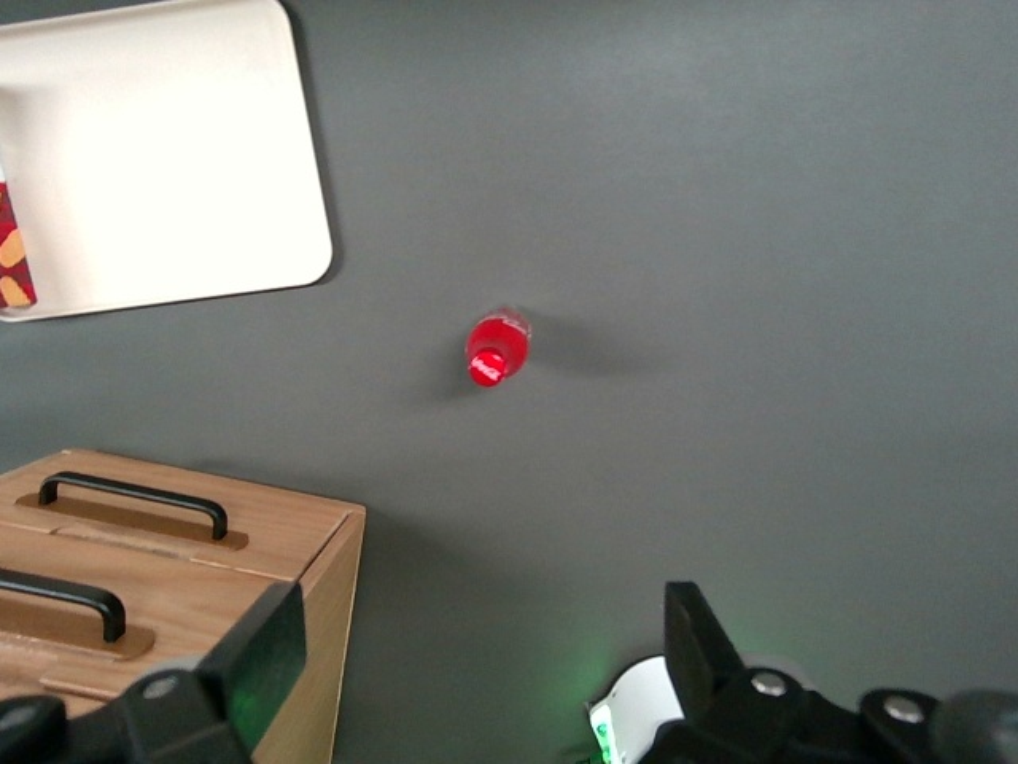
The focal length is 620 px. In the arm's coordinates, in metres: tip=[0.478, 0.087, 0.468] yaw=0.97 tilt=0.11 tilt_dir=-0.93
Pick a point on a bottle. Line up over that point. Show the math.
Bottle: at (500, 338)
Going straight down, the gripper lands at: (520, 350)
Offset right in the picture: about -0.015 m
Offset up in the picture: about 0.011 m
Picture right, in the arm's axes = (cos(yaw), sin(yaw)) = (cos(0.97), sin(0.97)) = (0.565, 0.825)
Picture up, in the arm's axes = (-sin(yaw), cos(yaw)) = (-0.825, 0.565)
Move = offset right * picture right + offset up * picture up = -0.015 * (0.565, 0.825) + 0.011 * (-0.825, 0.565) = (-0.018, -0.006) m
Target = tip + move = (0.478, 0.087) + (-0.018, -0.006) = (0.460, 0.081) m
Distance to move = sqrt((-0.018)^2 + (-0.006)^2) = 0.019 m
Already lined up (within 0.02 m)? 0.019 < 0.02, so yes
